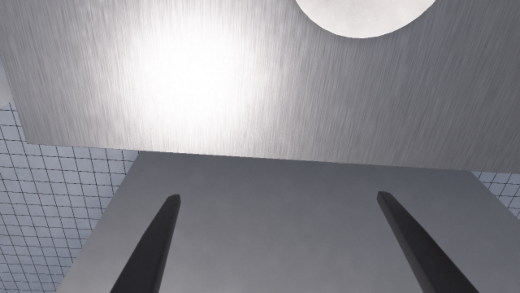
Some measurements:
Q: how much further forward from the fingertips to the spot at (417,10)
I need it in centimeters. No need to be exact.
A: 27 cm forward.
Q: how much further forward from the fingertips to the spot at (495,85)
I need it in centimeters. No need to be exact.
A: 28 cm forward.
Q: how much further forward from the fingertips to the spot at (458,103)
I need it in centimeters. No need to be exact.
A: 28 cm forward.
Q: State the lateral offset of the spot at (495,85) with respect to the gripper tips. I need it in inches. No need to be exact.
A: From here, 11 in right.
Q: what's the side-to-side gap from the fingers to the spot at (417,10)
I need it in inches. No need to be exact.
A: Something like 6 in right.
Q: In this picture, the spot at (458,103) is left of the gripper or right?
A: I'd say right.
